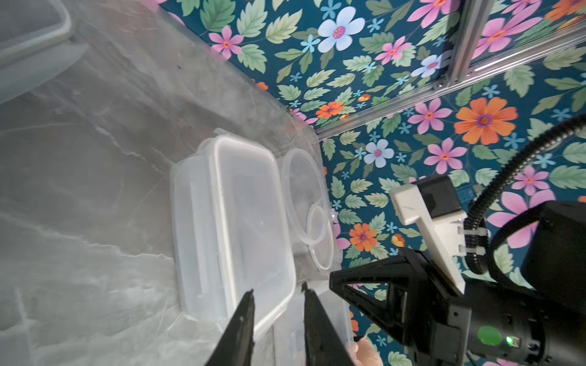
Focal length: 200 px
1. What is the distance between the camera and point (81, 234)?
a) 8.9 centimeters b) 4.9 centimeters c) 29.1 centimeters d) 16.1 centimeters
d
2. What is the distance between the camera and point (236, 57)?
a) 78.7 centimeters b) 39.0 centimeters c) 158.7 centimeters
b
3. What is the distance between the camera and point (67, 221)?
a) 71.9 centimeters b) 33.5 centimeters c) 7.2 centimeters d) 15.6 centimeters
d
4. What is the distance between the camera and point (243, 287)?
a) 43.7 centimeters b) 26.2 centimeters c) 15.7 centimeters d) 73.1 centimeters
b
